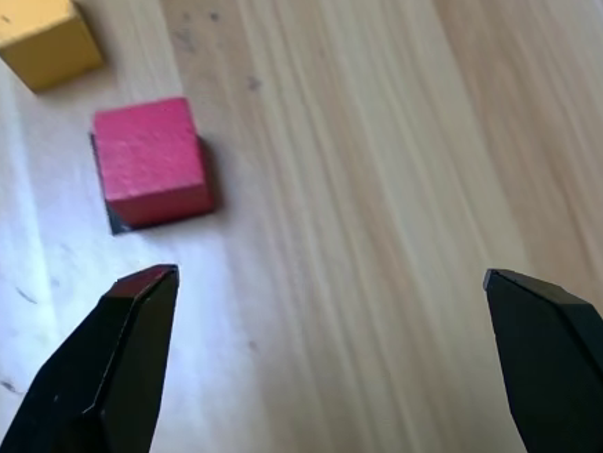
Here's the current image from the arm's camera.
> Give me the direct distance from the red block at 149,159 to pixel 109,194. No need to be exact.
2 centimeters
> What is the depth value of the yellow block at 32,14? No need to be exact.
24 centimeters
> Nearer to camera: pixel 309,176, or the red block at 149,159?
the red block at 149,159
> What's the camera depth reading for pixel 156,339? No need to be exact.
11 centimeters
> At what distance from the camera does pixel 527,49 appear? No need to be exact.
29 centimeters
